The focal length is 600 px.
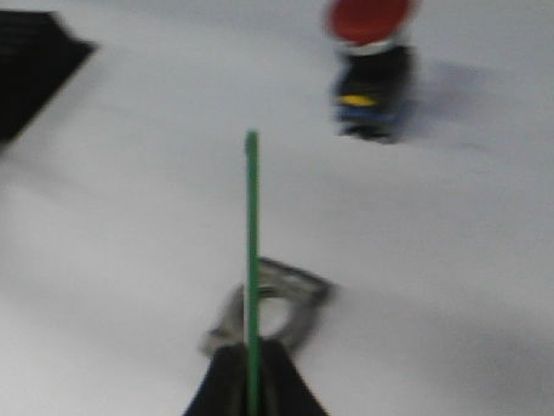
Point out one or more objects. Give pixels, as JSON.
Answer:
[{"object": "circuit board", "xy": [252, 241]}]

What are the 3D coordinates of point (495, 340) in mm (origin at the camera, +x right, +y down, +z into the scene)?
(91, 55, 256)

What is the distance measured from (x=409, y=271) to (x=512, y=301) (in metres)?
0.045

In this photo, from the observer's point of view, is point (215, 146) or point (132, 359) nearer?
point (132, 359)

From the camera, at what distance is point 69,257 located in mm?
335

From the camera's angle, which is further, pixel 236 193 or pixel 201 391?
pixel 236 193

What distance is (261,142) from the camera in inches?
13.74

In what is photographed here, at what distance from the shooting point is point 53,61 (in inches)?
16.56

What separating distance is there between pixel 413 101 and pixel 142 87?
180 mm

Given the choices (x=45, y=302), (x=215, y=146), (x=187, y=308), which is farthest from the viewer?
(x=215, y=146)

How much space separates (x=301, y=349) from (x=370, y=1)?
0.162 meters

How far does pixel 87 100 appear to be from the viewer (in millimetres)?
411

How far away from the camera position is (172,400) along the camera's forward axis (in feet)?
0.893

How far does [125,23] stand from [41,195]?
15.8cm

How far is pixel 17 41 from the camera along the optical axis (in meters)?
0.407

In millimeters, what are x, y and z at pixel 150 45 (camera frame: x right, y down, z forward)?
(-90, -116, 428)

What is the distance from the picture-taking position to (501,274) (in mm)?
271

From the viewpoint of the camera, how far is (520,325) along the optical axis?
257mm
